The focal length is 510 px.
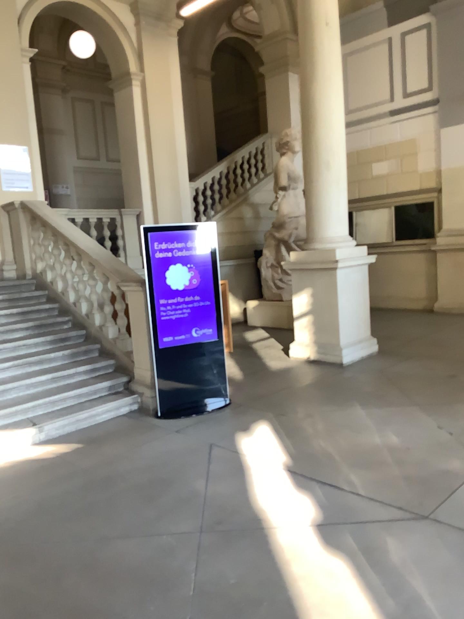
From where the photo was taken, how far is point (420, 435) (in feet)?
12.8

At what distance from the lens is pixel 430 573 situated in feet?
7.59

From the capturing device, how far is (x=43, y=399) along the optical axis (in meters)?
4.84

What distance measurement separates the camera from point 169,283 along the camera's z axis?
15.9 ft

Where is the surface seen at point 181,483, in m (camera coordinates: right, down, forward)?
(-0.33, 1.20, 3.36)

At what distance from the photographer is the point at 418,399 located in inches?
185

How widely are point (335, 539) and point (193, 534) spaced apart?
2.50 feet

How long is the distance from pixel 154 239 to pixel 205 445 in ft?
6.59

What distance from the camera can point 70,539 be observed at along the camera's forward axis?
2.80 meters

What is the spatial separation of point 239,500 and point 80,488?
111 cm

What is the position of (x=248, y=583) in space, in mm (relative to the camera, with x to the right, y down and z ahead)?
(83, 1290, 2328)

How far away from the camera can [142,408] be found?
494 centimetres

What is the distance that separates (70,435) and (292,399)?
2089 millimetres

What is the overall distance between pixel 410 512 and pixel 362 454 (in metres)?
0.80

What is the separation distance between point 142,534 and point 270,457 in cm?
119

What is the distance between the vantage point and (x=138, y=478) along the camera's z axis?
11.4 feet

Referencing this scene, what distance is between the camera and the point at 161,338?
484cm

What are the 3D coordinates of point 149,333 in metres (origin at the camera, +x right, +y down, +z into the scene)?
(-0.78, 0.30, 4.89)
